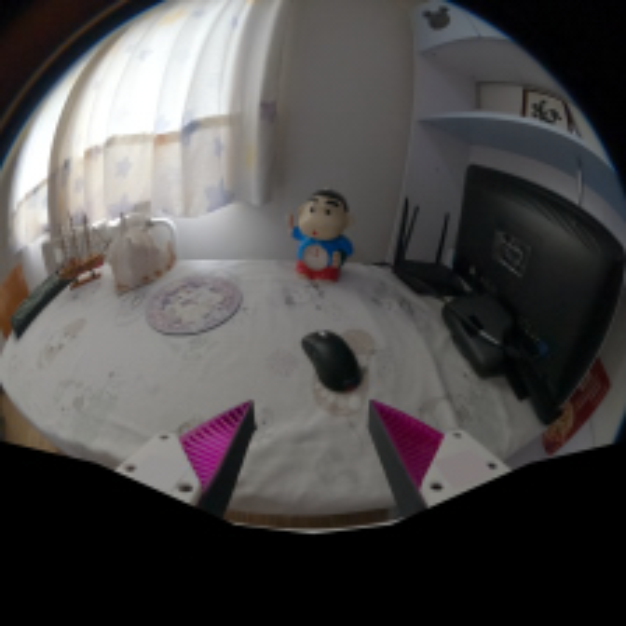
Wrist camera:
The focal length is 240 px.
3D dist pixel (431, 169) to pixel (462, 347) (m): 0.668
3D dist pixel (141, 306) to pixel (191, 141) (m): 0.501
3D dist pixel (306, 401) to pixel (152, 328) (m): 0.327
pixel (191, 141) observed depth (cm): 52.0
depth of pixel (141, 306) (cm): 45.1
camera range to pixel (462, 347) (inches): 17.1
